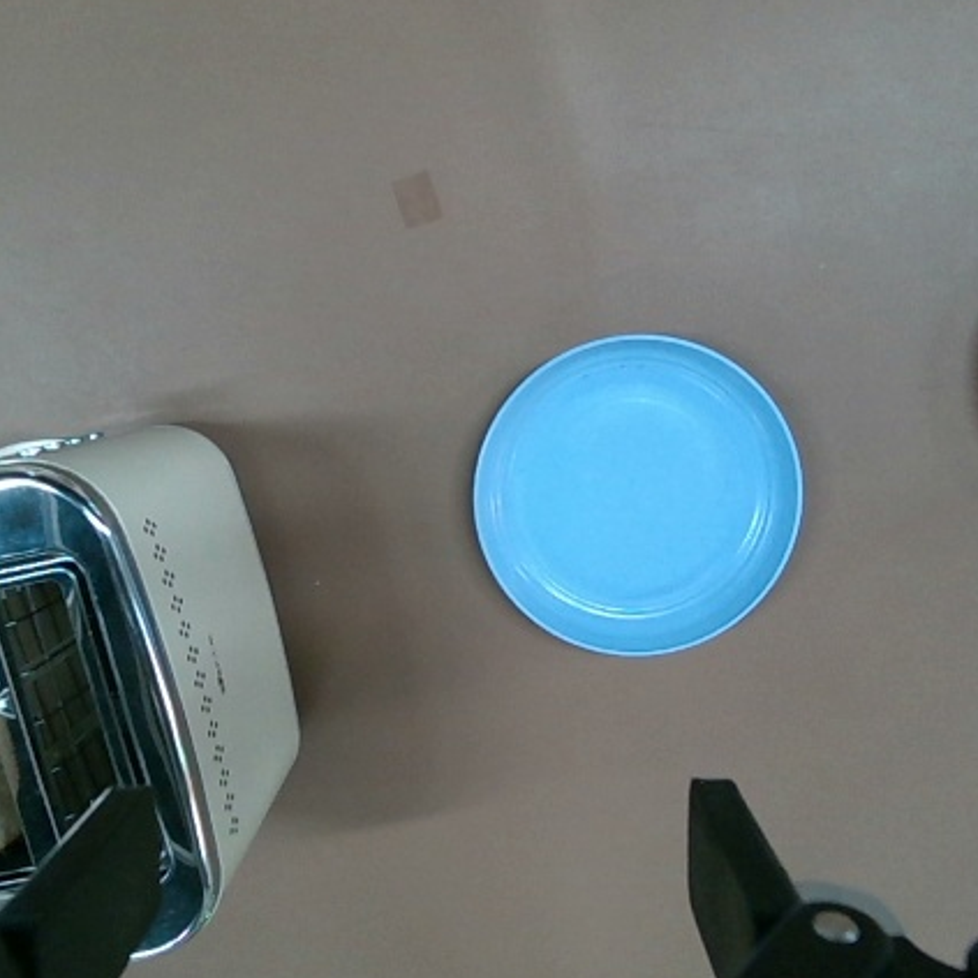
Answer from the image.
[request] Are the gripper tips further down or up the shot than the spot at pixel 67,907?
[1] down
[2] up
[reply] [2] up
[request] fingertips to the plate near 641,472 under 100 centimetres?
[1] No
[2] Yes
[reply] [2] Yes
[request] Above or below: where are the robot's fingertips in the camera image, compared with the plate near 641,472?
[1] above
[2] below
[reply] [2] below
